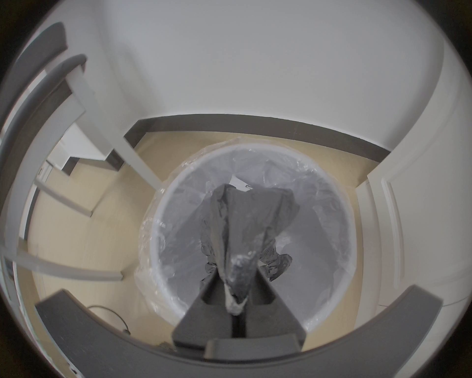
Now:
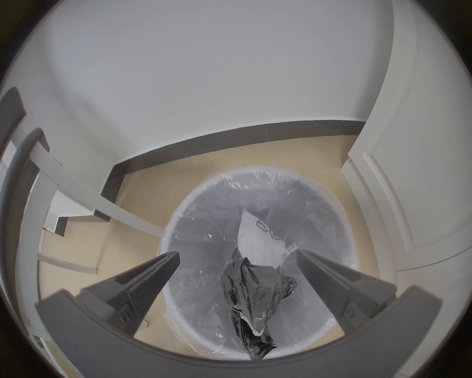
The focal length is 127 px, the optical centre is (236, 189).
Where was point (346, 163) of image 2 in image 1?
[363, 184]
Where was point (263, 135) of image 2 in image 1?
[291, 132]
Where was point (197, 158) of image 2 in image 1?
[220, 134]
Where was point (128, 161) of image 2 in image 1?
[154, 119]
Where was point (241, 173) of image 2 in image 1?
[262, 144]
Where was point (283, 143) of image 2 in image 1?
[307, 145]
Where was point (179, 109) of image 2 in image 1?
[217, 82]
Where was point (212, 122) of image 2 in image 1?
[245, 104]
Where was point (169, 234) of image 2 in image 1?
[175, 179]
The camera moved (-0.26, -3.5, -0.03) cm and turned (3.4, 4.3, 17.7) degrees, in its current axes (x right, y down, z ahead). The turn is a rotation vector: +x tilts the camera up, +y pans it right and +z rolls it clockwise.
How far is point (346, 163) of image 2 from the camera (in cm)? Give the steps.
In image 1: (363, 184)
Lens distortion: too large to triangulate
Depth by eye ≈ 37.0 cm
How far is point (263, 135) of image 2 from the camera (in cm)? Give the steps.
In image 1: (291, 132)
Lens distortion: too large to triangulate
Depth by eye ≈ 50.9 cm
